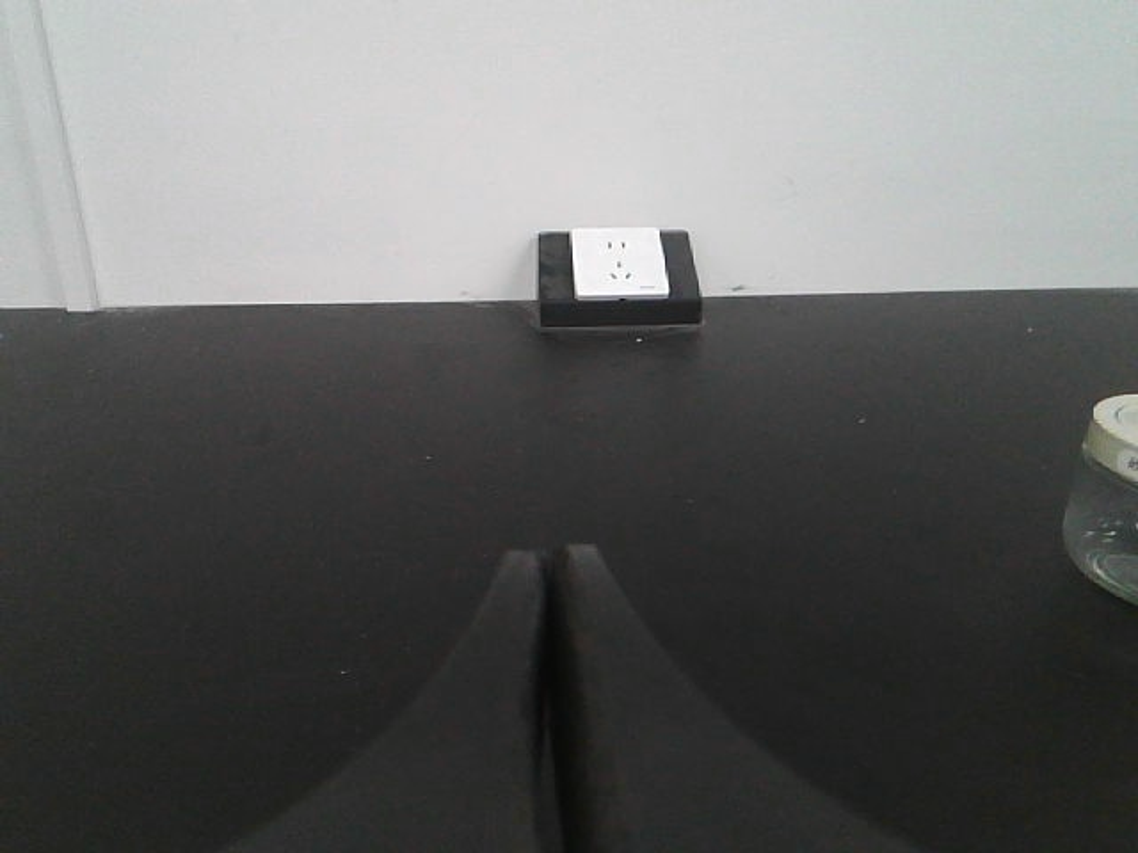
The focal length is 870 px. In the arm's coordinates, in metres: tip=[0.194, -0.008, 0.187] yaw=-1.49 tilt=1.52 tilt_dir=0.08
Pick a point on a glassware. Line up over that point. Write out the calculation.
Glassware: at (1106, 516)
Where the gripper would land: below the picture
Gap right in the picture ≈ 0.257 m
Gap up in the picture ≈ 0.236 m
Picture right, in the arm's axes = (cos(yaw), sin(yaw)) = (cos(-1.49), sin(-1.49)) = (0.081, -0.997)
Picture up, in the arm's axes = (-sin(yaw), cos(yaw)) = (0.997, 0.081)
Move = gap right × picture right + gap up × picture up = 0.257 × (0.081, -0.997) + 0.236 × (0.997, 0.081) = (0.256, -0.237) m
Target = tip + move = (0.194, -0.008) + (0.256, -0.237) = (0.450, -0.245) m
Distance to move = √(0.256² + (-0.237)²) = 0.349 m
Lined up before the move (within 0.02 m)? 0.349 ≥ 0.02, so no
